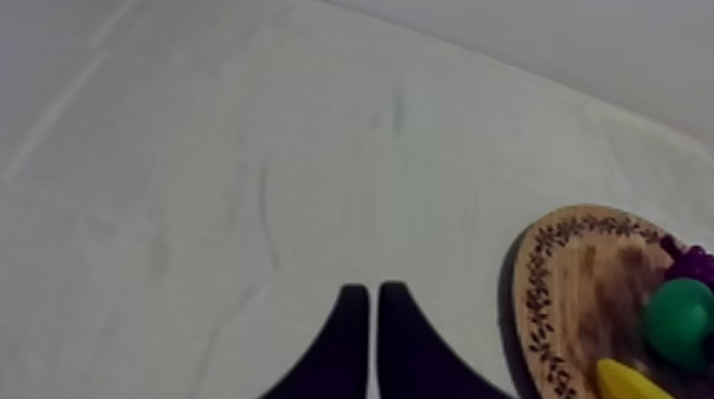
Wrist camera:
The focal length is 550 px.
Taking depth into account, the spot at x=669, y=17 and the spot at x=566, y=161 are 28.7 centimeters apart.
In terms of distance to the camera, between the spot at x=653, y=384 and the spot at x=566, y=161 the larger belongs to the spot at x=566, y=161.
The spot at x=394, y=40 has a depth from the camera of 61.5 centimeters.
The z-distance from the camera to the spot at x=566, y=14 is 63.2 centimeters.
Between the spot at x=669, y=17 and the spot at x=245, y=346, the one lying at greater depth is the spot at x=669, y=17.
